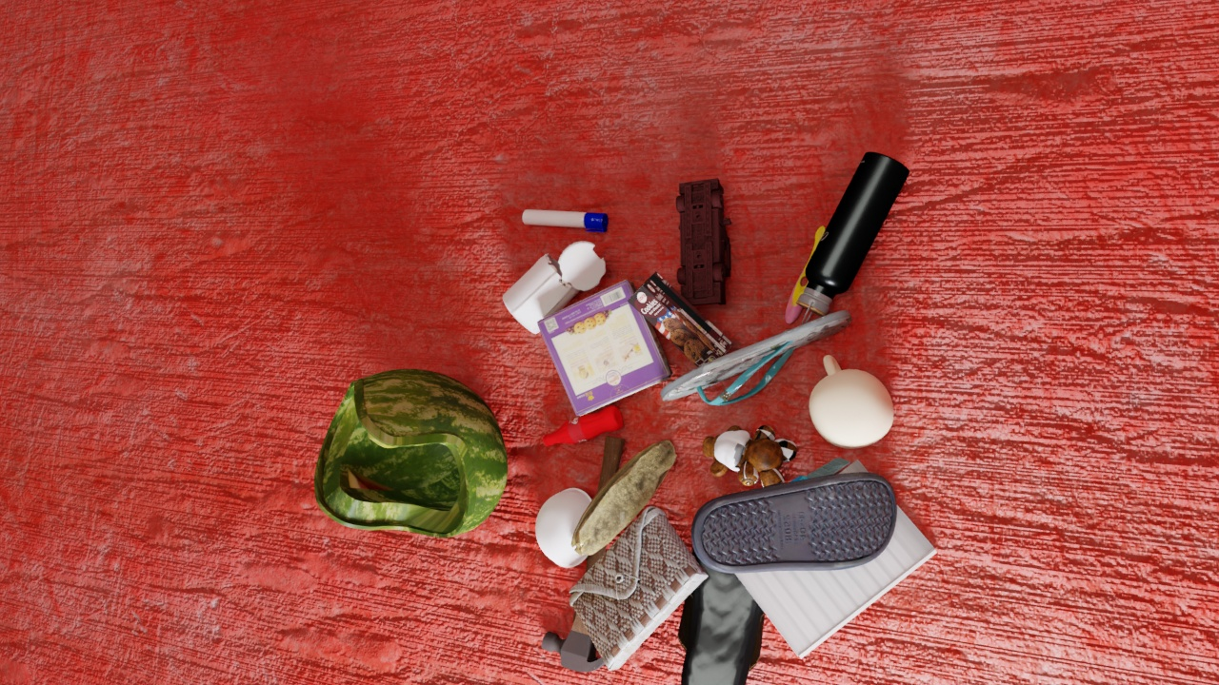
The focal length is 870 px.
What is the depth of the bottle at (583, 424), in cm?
124.3
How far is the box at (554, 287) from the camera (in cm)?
126.3
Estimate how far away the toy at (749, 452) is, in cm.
113.5
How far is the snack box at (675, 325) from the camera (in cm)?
116.3
